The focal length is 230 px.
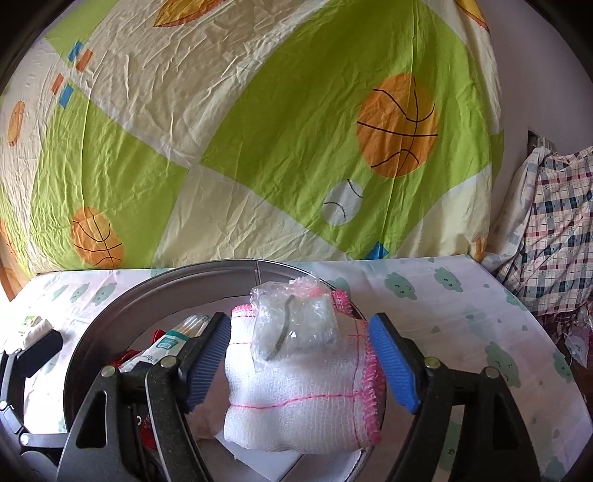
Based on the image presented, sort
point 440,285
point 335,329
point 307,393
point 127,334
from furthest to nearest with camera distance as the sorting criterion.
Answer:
point 440,285
point 127,334
point 335,329
point 307,393

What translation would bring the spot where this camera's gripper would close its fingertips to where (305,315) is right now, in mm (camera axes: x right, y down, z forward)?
(3, -1, 3)

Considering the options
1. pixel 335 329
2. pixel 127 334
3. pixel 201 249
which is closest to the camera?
pixel 335 329

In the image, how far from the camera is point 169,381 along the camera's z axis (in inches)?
2.43

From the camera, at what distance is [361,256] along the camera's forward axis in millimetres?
373

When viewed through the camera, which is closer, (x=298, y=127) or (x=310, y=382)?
(x=310, y=382)

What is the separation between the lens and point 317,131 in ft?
0.917

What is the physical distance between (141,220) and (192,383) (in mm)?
342

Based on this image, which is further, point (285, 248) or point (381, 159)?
point (285, 248)

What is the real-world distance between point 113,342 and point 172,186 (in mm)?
227

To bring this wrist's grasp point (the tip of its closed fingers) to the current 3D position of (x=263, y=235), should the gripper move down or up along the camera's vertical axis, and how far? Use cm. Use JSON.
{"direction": "up", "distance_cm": 6.7}

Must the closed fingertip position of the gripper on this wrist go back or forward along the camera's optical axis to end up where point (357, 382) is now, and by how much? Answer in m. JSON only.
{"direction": "back", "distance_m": 0.030}

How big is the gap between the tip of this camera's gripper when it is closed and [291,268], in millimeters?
116

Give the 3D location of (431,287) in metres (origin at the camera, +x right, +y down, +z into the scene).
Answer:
(0.197, 0.047, 0.296)

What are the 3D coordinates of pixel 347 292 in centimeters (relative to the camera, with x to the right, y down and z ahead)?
(6.6, 5.1, 30.3)

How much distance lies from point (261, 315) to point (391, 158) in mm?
284

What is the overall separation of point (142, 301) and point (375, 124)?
0.376m

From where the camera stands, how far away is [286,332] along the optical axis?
124 mm

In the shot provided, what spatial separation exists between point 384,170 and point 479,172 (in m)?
0.167

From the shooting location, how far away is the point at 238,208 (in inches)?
13.05

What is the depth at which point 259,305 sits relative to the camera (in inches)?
5.51

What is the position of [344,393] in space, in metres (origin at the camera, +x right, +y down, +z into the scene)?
(0.022, 0.067, 0.094)

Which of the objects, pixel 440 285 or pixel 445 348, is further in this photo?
pixel 440 285

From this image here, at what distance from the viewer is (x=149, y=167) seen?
259mm

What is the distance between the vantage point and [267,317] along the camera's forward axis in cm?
13.3

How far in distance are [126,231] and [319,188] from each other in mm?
333

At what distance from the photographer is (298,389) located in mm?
104
